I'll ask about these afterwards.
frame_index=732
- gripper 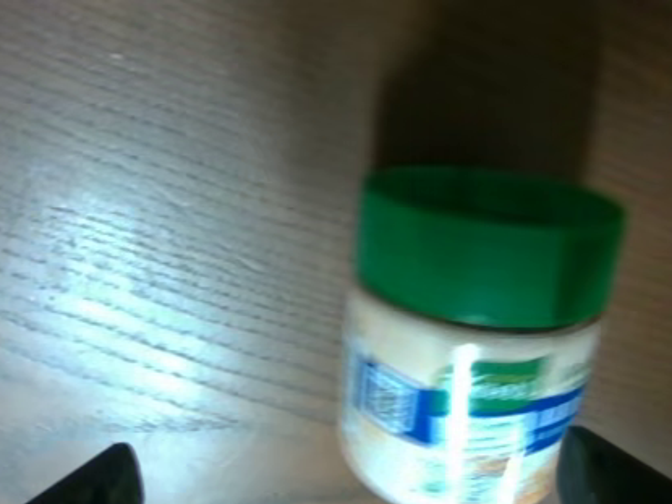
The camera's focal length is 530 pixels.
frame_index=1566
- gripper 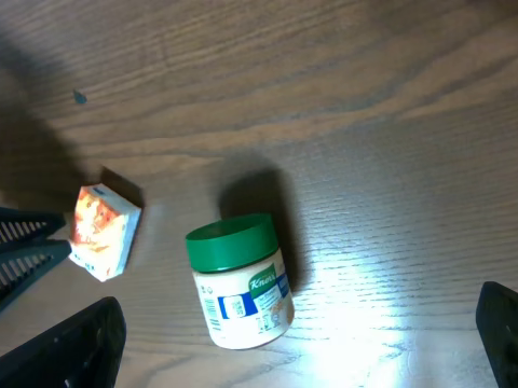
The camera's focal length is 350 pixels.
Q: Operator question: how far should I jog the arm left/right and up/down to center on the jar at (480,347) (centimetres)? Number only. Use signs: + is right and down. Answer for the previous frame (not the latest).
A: [3, -1]
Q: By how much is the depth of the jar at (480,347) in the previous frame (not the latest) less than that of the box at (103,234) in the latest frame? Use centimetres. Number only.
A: 18
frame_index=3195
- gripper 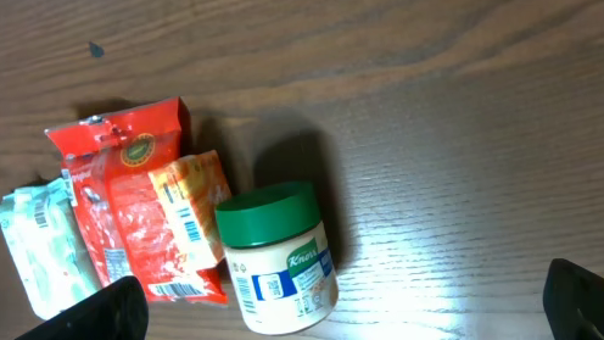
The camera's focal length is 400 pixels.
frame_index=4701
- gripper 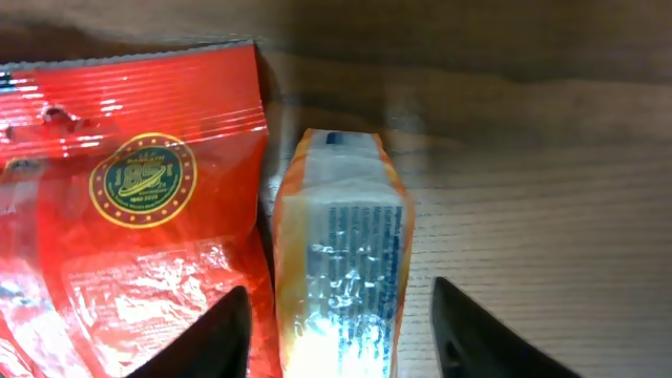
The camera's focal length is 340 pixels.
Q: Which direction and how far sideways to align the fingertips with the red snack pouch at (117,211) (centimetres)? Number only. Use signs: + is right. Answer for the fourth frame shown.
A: -6
